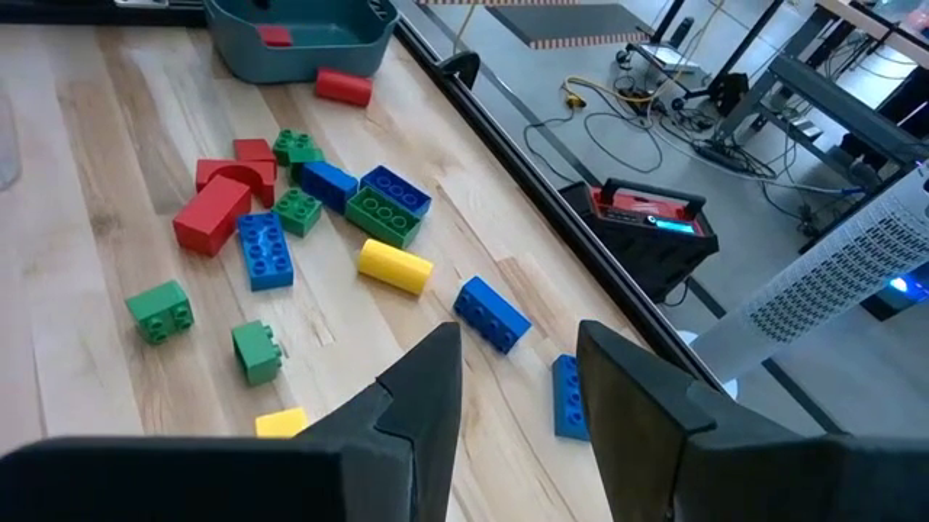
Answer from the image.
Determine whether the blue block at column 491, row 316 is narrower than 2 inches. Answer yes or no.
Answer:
Yes.
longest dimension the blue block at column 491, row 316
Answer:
2.4 inches.
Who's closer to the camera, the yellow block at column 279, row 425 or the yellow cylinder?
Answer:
The yellow block.
